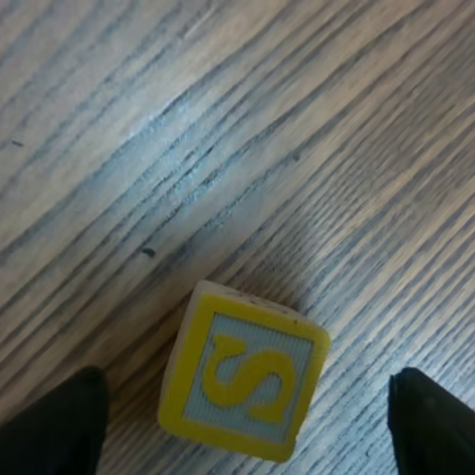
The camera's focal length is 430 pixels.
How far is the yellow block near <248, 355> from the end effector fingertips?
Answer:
about 0.012 m
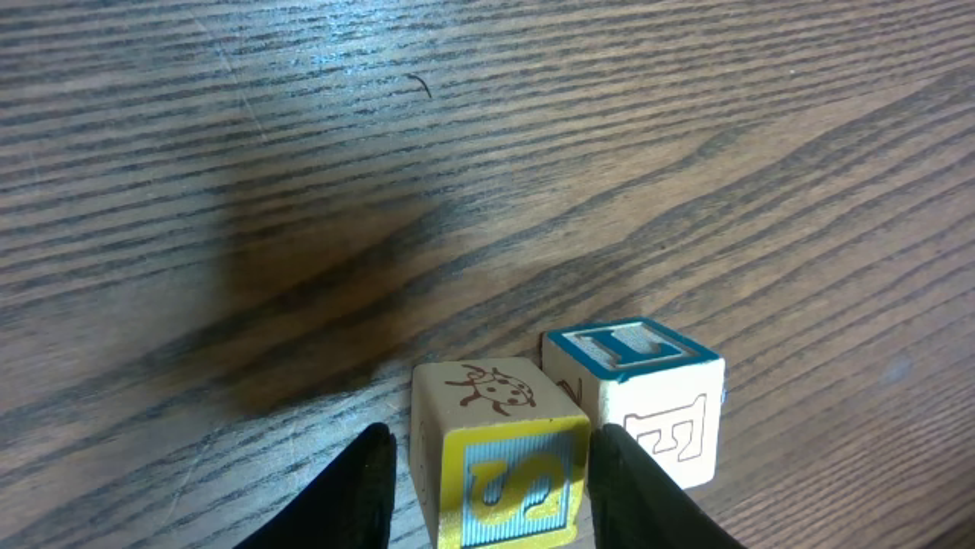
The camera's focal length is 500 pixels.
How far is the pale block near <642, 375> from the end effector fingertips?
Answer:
about 0.034 m
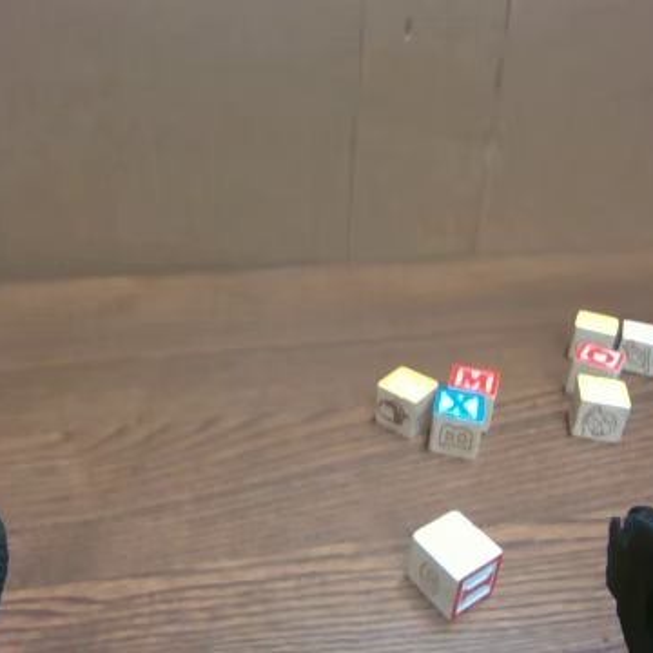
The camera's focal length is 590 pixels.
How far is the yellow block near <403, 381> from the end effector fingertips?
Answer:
about 0.300 m
